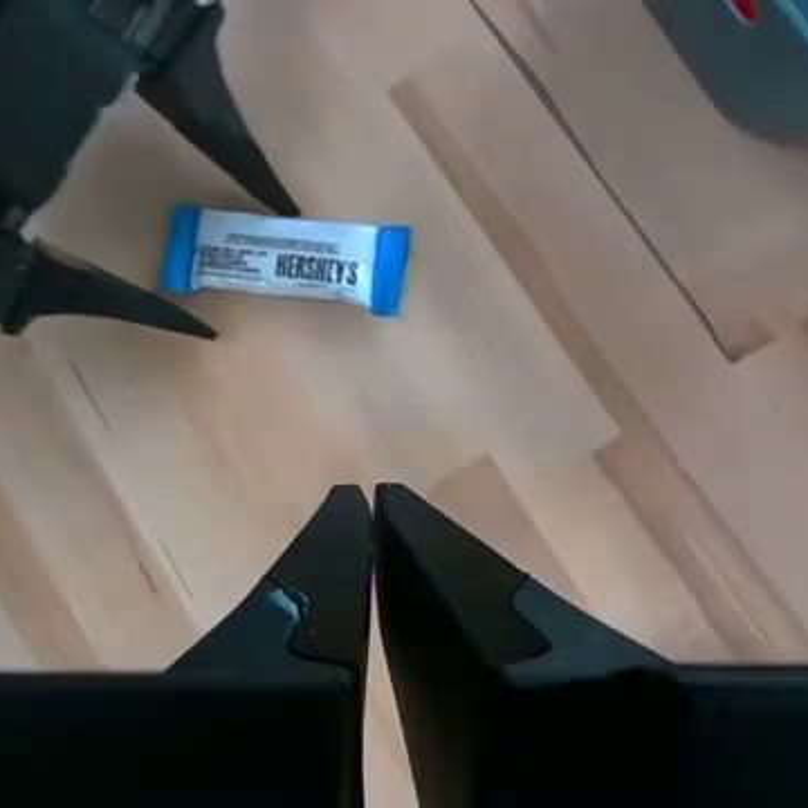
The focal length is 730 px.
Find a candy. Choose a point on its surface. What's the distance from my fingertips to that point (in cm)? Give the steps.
Where the fingertips would meet: pixel (385, 525), depth ≈ 10.9 cm
Candy: pixel (310, 259), depth ≈ 26.8 cm
Ahead = object depth - fingertip depth = 26.8 - 10.9 = 15.9 cm
Right of the fingertips ≈ -1.2 cm
Down from the fingertips ≈ -7.1 cm
Total distance = √(ahead² + right² + down²) = √(15.9² + (-1.2)² + (-7.1)²) = 17.5 cm
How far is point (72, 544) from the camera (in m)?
0.302
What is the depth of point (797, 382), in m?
0.251
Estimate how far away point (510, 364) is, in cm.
26.9
